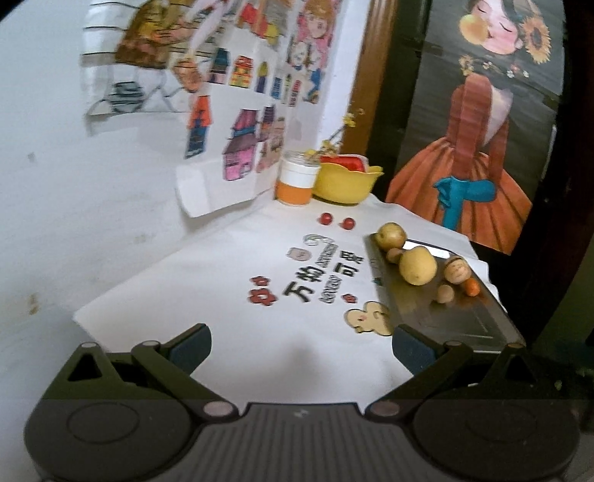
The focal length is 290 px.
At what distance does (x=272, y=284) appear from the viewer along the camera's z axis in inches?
12.99

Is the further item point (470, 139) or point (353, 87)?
point (470, 139)

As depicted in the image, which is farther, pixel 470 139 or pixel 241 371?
pixel 470 139

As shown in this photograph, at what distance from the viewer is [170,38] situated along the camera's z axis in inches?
8.33

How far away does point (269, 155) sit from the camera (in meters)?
0.51

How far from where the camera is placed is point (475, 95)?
78.0cm

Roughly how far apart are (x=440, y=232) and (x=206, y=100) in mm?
635

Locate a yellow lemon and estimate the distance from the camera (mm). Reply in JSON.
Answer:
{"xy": [418, 265], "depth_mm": 377}

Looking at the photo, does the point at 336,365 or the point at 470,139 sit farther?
the point at 470,139

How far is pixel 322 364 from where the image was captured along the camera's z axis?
232mm

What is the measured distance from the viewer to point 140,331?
216 millimetres

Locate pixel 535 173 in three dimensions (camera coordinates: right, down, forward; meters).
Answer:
(0.925, -0.282, 0.796)

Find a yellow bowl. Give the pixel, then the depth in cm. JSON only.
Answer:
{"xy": [345, 181], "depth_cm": 63.1}

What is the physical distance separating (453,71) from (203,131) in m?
0.94

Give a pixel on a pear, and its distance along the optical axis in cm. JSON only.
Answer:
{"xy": [391, 235], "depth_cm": 45.9}

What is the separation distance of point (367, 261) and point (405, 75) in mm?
792

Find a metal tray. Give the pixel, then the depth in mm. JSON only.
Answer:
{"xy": [475, 325], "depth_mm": 322}

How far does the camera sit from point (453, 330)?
307 mm

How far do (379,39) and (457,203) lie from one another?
0.65m

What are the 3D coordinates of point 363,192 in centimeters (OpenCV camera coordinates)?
(15.9, -11.9, 66.9)

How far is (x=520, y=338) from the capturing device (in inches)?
10.86
